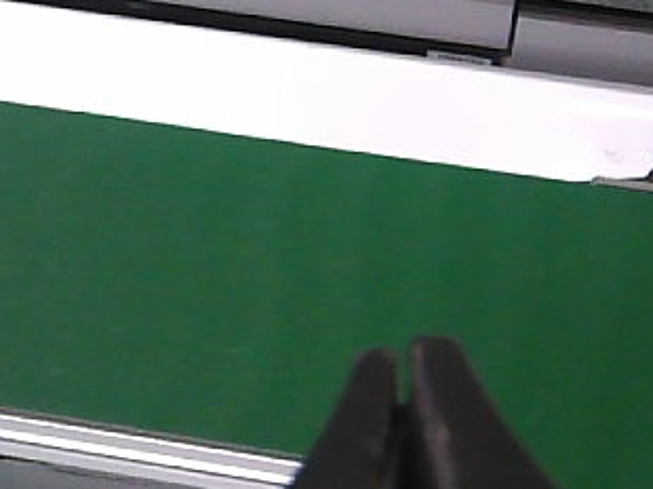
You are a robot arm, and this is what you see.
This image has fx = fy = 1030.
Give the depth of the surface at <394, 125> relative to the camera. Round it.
Approximately 22 inches.

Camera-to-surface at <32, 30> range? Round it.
Estimated at 24 inches.

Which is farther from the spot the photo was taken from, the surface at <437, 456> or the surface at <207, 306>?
The surface at <207, 306> is deeper.

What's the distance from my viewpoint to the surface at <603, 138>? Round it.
22 inches or so.

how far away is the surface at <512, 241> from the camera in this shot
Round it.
Maybe 15 inches.

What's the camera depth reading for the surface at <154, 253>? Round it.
Its depth is about 15 inches.

